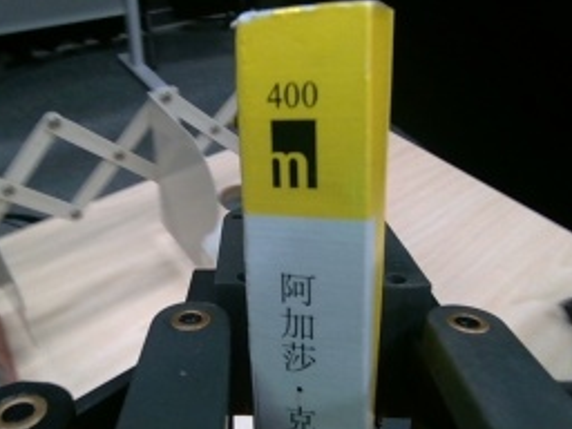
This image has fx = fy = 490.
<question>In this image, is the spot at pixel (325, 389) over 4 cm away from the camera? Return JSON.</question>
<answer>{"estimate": true}</answer>
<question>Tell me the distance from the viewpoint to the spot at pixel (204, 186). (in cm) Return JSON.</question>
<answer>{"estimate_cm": 33.5}</answer>
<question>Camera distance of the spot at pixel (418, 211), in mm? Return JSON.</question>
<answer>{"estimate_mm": 531}</answer>
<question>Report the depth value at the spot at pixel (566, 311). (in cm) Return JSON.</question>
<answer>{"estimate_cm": 43.2}</answer>
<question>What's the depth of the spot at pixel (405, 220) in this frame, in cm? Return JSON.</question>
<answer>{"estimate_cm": 51.8}</answer>
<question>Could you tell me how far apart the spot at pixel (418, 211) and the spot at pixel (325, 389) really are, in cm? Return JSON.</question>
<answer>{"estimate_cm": 48.1}</answer>
